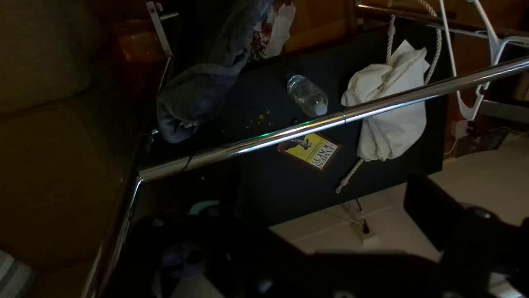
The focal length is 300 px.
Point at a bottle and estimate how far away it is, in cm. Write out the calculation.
Pixel: (307, 94)
Edges: (298, 105), (317, 86)
Span in pixels = √((317 − 298)² + (105 − 86)²) = 27 px
Physical span ≈ 6.2 cm
Distance = focal length × physical span / span in pixels = 300 × 6.2 / 27 = 68.9 cm
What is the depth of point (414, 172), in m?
1.059
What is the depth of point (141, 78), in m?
1.136
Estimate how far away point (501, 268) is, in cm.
11.2
